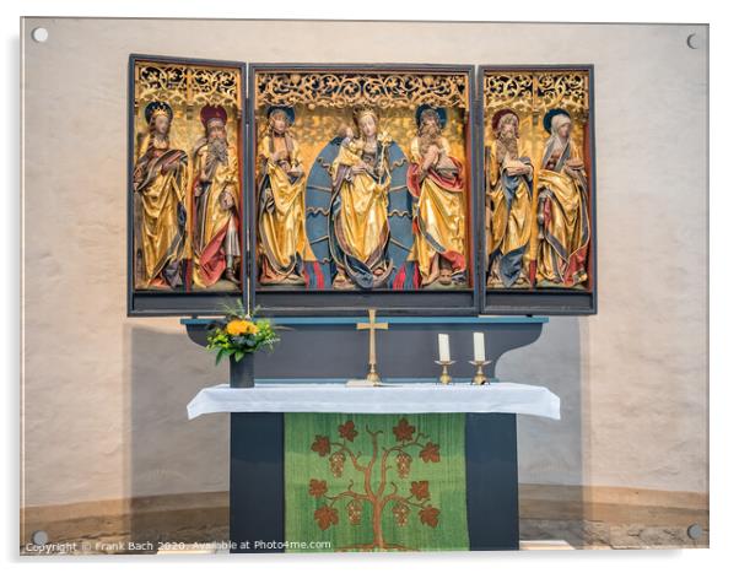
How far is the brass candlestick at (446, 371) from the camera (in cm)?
582.0
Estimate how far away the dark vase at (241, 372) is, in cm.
565.2
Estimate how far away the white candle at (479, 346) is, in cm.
572.7
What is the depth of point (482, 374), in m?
5.777
